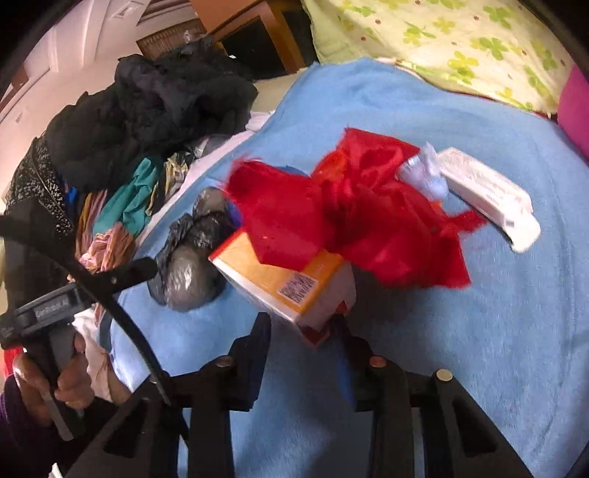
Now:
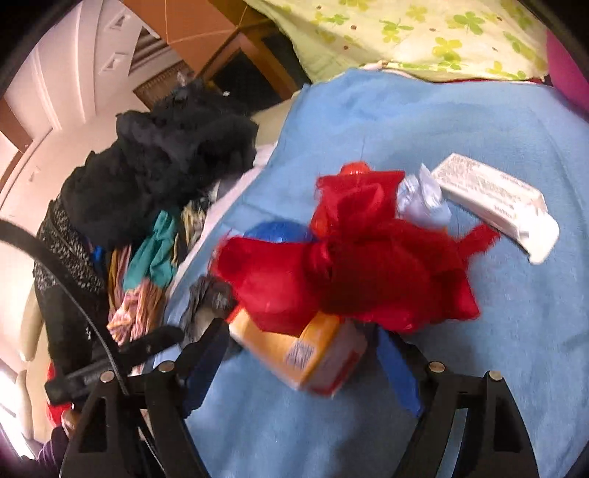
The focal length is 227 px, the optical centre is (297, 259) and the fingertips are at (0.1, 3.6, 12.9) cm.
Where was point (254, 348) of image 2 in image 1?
[245, 281]
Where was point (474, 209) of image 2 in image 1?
[466, 195]
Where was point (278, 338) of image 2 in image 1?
[273, 271]
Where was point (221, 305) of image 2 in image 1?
[203, 244]
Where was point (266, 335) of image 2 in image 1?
[261, 268]
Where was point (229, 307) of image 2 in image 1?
[212, 246]
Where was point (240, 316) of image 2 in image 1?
[231, 247]
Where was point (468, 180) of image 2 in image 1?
[464, 170]
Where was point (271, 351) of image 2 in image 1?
[264, 284]
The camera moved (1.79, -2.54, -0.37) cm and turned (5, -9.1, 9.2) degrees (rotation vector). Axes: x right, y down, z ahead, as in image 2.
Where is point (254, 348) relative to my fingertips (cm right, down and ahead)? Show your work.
Same point in image 1: (245, 281)
Lens distortion: too large to triangulate
Depth ≈ 12.6 cm
Right of the camera ≈ -2.6 cm
Down from the camera ≈ 5.3 cm
Offset = (right, down, depth) - fingertips = (-2.6, 5.3, 12.6) - (0.1, 3.6, 12.9) = (-2.7, 1.7, -0.3) cm
Between the fingers? maybe
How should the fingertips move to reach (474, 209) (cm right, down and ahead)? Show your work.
Same point in image 1: (466, 195)
Lens distortion: noticeable, but triangulation still works here
Without the rotation = (466, 195) rotated by (-5, 9.1, -9.2) degrees = (511, 176)
Parallax in x = 511 - 474 = 37 px
Pixels from centre = 511 - 297 = 214 px
Depth = (focal length * move right - pixels from centre * move ahead) / parallax = (227 * 1.79 - 214 * (-0.37)) / 37 = (406.33 - (-79.18)) / 37 = 485.51 / 37 = 13.1 cm
Right of the camera ≈ 13.5 cm
Down from the camera ≈ -3.8 cm
Offset = (right, down, depth) - fingertips = (13.5, -3.8, 13.1) - (0.1, 3.6, 12.9) = (13.4, -7.4, 0.2) cm
Between the fingers? no
